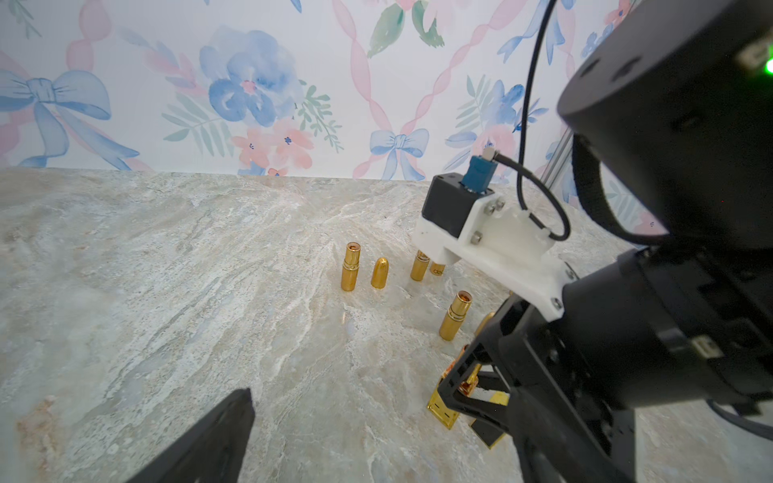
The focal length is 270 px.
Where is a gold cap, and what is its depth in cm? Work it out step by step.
Location: (382, 265)
Edge pixels: (377, 288), (383, 257)
Apparent size = √((383 − 377)² + (288 − 257)²) = 32 px
Real size ≈ 4.1 cm
Distance = focal length × real size ÷ apparent size = 270 × 4.1 ÷ 32 = 34.6 cm
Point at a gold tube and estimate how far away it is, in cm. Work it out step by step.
Location: (460, 306)
Edge pixels: (445, 339), (466, 291)
Apparent size = √((466 − 445)² + (339 − 291)²) = 52 px
Real size ≈ 5.9 cm
Distance = focal length × real size ÷ apparent size = 270 × 5.9 ÷ 52 = 30.6 cm
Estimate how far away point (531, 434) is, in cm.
8.0
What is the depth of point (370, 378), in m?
0.259
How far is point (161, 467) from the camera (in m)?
0.061
